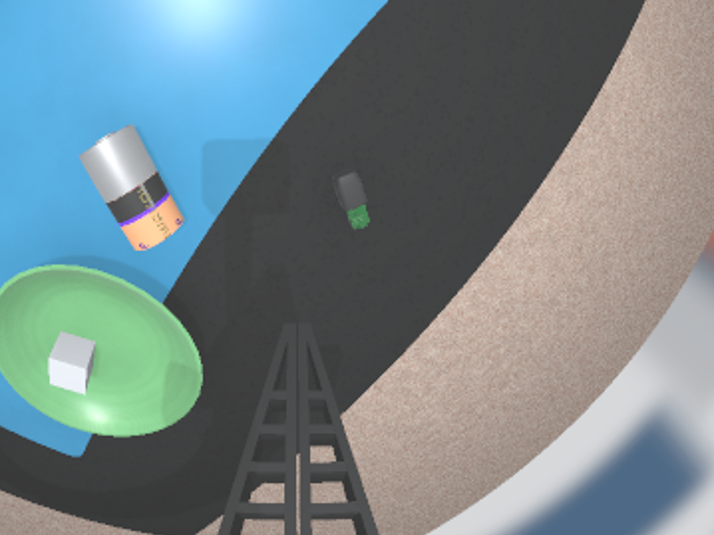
The distance from the camera to point (x=243, y=291) is 230 millimetres.
Between the bowl at (x=126, y=351) and the battery at (x=132, y=187), the distance is 137 millimetres.
The plug at (x=351, y=197) sits 209 millimetres from the camera.
Of the cube at (x=72, y=362) and the bowl at (x=126, y=351), the more remote from the camera is the bowl.
